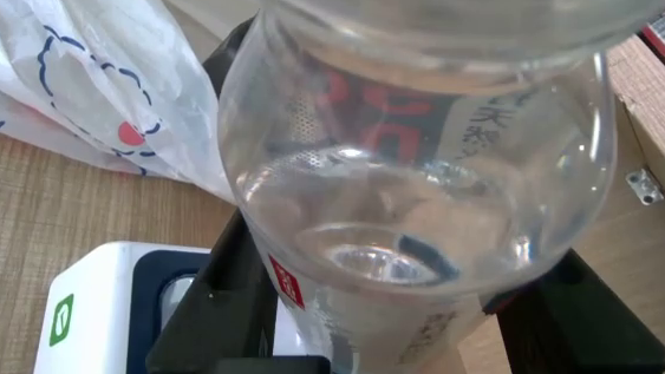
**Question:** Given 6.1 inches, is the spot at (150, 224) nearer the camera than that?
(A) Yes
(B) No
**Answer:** B

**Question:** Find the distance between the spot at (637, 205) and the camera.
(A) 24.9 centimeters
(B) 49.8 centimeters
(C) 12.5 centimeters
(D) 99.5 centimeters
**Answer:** A

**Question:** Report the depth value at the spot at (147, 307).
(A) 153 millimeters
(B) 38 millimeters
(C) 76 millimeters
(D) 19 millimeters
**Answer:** A

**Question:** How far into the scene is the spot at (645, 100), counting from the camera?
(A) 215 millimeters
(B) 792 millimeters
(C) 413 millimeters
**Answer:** A

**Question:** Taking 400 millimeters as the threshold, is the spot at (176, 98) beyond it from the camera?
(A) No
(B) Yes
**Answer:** A

